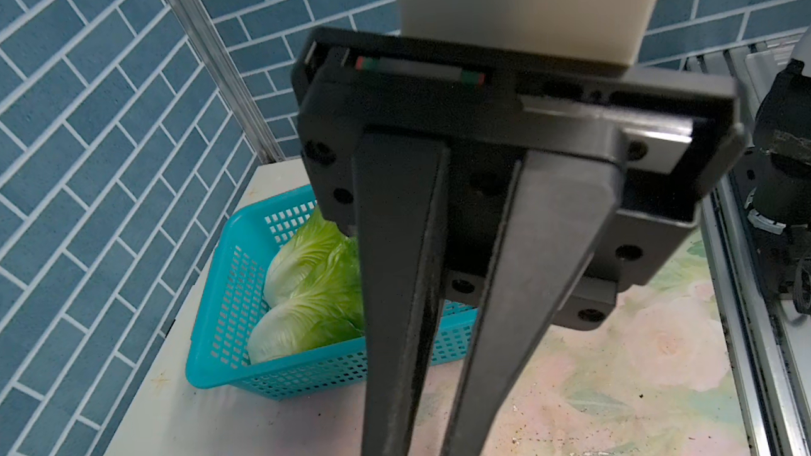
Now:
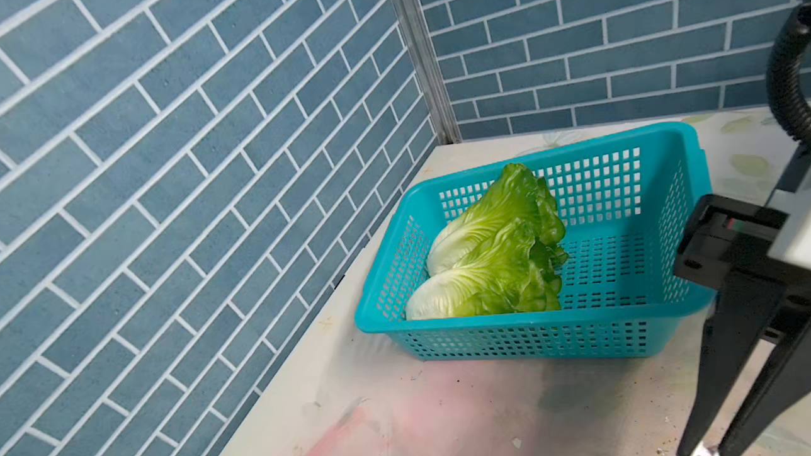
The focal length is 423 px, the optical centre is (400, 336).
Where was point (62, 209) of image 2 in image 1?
out of view
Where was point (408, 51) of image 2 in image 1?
[205, 68]
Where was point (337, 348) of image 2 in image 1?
[178, 407]
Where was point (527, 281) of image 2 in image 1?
hidden
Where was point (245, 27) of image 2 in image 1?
out of view
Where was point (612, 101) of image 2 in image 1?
hidden
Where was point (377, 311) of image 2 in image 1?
[213, 359]
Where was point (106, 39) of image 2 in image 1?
out of view
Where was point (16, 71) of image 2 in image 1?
out of view
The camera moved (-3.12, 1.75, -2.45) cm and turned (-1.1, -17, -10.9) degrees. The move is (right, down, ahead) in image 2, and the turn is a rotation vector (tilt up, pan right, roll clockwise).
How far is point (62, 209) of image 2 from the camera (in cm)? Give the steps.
Same point in image 1: out of view, so can't triangulate
Depth by eye ≈ 43.6 cm
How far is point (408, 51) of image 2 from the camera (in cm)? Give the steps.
Same point in image 1: (205, 68)
Lens distortion: small, but non-square pixels can throw off triangulation
Depth by eye ≈ 79.4 cm
